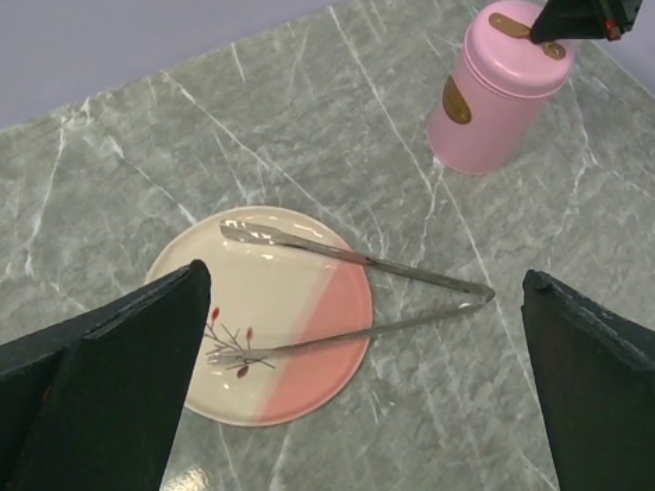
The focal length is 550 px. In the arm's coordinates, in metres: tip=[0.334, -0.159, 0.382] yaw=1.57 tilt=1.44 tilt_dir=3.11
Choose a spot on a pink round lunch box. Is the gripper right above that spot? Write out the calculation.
Pink round lunch box: at (504, 78)
Going straight down, the gripper lands at: (287, 463)
Gap right in the image ≈ 0.161 m
Gap up in the image ≈ 0.320 m
Image right, in the arm's axes = (cos(yaw), sin(yaw)) = (cos(1.57), sin(1.57)) = (0.001, 1.000)
Image up, in the arm's axes = (-sin(yaw), cos(yaw)) = (-1.000, 0.001)
Move = gap right * image right + gap up * image up = 0.161 * (0.001, 1.000) + 0.320 * (-1.000, 0.001) = (-0.320, 0.161) m
New position = tip + move = (0.334, -0.159) + (-0.320, 0.161) = (0.014, 0.002) m
Length of the move = sqrt((-0.320)^2 + 0.161^2) = 0.358 m
Lined up (within 0.02 m)? 0.358 >= 0.02, so no
